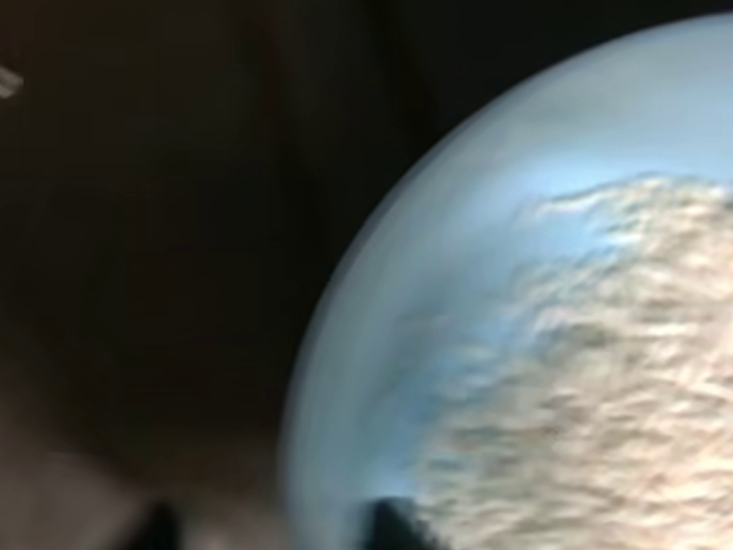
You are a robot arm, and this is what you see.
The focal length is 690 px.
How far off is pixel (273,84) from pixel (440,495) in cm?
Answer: Roughly 8.3 cm.
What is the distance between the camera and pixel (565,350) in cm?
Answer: Approximately 13.0 cm.
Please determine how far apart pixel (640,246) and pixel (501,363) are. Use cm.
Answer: That's roughly 3.2 cm.
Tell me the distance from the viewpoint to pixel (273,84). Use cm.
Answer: Pixel (273,84) sits about 13.2 cm away.
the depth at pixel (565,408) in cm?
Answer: 12.9 cm.
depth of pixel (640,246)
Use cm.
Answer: The camera is 13.1 cm from pixel (640,246).
